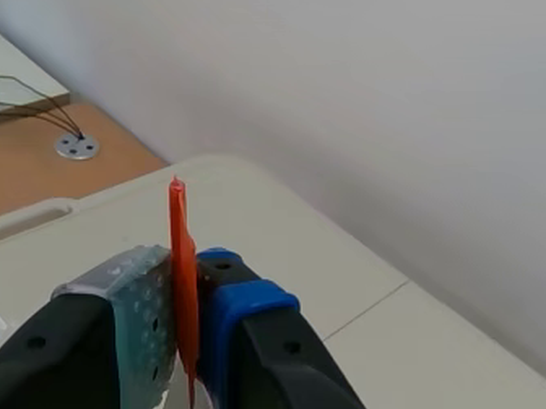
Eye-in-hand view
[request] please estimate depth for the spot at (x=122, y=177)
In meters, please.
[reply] The camera is 1.029 m from the spot at (x=122, y=177).
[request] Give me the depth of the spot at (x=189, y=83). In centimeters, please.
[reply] Depth: 95.8 cm.
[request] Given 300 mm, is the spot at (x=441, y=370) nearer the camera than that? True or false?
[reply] false
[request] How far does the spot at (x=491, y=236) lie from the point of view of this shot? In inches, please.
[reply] It's about 27.3 in away.
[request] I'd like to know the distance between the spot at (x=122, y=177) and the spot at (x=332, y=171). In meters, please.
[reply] I'd say 0.380 m.
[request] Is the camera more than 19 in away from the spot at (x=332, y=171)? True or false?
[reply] true
